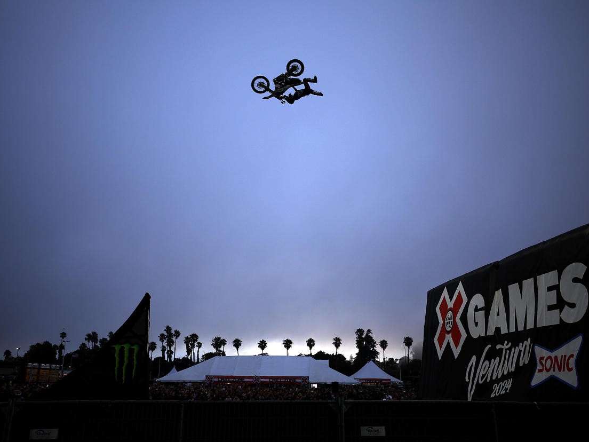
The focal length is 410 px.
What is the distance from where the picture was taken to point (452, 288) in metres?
9.86

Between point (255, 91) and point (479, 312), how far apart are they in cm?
1334

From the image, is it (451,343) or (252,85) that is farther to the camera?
(252,85)

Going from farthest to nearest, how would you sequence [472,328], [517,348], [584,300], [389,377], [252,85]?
[389,377], [252,85], [472,328], [517,348], [584,300]

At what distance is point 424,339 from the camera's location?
1073 centimetres

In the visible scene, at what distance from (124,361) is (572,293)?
24.9 feet

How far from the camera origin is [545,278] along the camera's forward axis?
695 cm

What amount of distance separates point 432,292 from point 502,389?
377 cm

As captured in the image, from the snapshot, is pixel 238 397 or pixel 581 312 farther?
pixel 238 397

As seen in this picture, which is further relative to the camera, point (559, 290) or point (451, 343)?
point (451, 343)

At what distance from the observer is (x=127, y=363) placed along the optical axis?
7.31m

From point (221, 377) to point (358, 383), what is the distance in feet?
41.6

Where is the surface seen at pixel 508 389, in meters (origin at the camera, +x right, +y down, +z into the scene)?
(3.75, 2.95, 7.22)

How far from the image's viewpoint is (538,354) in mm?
6825

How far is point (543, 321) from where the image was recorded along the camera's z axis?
271 inches

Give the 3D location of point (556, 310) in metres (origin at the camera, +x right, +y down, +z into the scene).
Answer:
(4.22, 1.44, 6.67)

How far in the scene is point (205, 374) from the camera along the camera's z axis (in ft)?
124

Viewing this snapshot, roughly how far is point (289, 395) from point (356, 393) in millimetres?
7247

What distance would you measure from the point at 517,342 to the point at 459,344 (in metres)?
1.86

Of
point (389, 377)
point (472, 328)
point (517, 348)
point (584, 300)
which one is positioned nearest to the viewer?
point (584, 300)

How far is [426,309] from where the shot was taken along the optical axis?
11.1m

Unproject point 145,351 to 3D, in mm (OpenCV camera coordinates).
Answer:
(-2821, 2464, 7619)

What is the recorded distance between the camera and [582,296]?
6.21 meters
